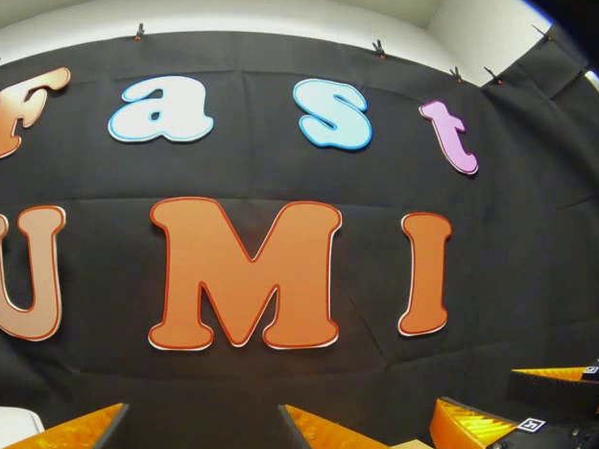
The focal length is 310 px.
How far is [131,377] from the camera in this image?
46.1 cm

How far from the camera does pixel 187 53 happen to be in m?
0.718

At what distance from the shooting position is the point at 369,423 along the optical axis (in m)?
0.608

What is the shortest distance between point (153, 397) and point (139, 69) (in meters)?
0.941

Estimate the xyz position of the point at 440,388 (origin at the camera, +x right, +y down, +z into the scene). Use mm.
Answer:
(447, 481, 699)

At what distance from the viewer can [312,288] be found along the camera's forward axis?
59.6 cm

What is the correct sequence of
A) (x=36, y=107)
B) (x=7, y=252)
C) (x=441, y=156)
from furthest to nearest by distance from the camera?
(x=441, y=156)
(x=36, y=107)
(x=7, y=252)

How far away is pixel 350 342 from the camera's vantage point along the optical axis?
2.016ft

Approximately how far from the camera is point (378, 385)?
62.7cm

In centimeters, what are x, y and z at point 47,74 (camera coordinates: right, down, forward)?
(-69.0, -57.5, 59.9)

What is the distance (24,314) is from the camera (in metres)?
0.420

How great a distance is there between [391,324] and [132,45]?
113.0 centimetres

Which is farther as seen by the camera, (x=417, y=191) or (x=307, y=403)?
(x=417, y=191)

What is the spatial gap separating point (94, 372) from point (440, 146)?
1.102 meters

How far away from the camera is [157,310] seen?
1.668ft

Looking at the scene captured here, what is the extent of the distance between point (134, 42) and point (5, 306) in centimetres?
94.2

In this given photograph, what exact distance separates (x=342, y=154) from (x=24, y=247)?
75.9 cm

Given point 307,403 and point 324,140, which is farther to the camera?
point 324,140

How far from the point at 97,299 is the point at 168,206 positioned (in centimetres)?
25.4

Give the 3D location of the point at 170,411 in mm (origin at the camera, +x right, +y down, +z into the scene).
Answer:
(-234, 431, 473)

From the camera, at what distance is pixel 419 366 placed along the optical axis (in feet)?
2.210

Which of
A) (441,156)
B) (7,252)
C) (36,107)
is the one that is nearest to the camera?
(7,252)

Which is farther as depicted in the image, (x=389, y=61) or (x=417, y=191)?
(x=389, y=61)
